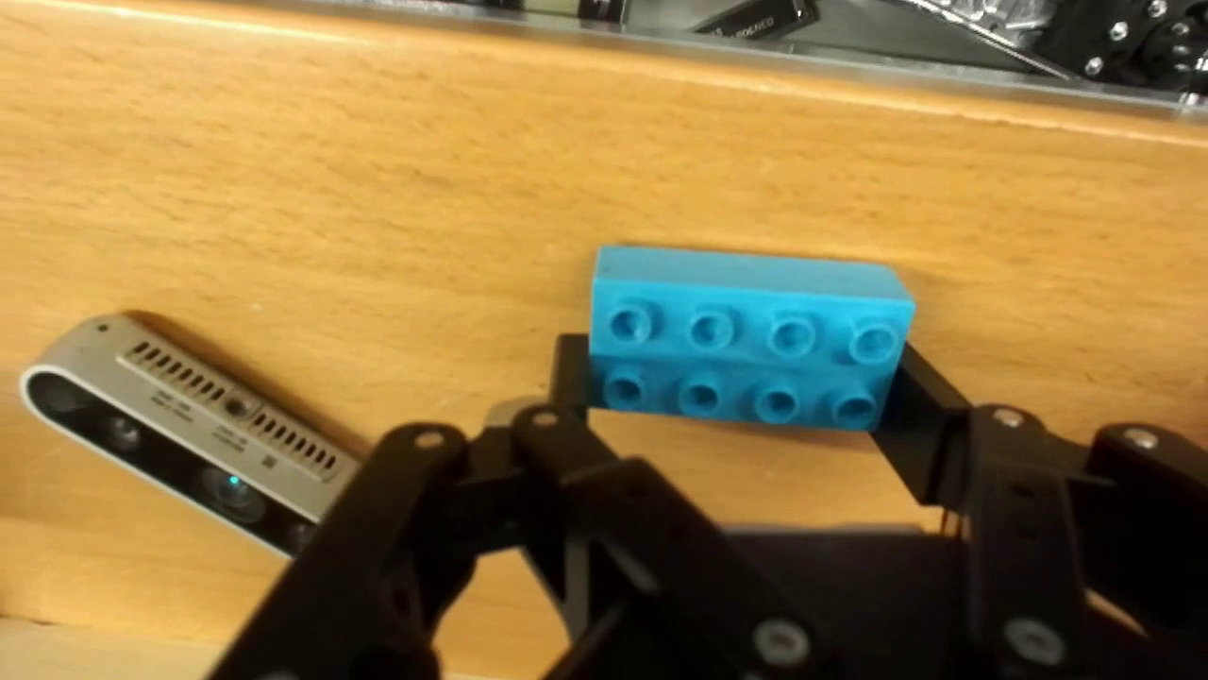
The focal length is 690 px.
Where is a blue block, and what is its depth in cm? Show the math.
Pixel: (749, 335)
Opposite edges: (589, 326), (902, 350)
Size in the image = sqrt((902 - 589)^2 + (350 - 326)^2) = 314 px
Physical size: about 6.6 cm
Distance = focal length * physical size / size in the image = 690 * 6.6 / 314 = 14.5 cm
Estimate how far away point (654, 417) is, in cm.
18.8
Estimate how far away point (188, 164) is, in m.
0.170
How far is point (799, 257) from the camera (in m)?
0.166
